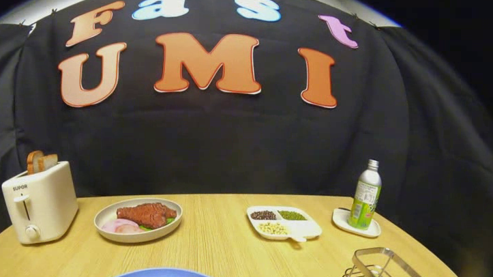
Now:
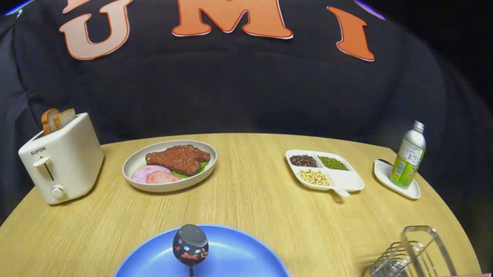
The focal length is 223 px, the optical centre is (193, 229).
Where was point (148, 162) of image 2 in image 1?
[119, 215]
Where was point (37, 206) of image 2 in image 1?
[9, 243]
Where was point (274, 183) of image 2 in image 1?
[235, 236]
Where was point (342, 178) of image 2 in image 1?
[300, 227]
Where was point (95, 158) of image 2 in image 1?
[70, 206]
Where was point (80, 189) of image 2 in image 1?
[53, 233]
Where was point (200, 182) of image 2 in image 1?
[165, 235]
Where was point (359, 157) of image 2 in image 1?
[319, 209]
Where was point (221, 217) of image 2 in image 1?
[182, 265]
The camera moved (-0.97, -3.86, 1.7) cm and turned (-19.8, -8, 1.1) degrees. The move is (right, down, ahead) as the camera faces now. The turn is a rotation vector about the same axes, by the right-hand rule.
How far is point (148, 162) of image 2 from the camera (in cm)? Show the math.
In image 1: (119, 215)
Lens distortion: too large to triangulate
Depth ≈ 46.7 cm
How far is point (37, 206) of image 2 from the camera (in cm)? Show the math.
In image 1: (9, 243)
Lens distortion: too large to triangulate
Depth ≈ 42.9 cm
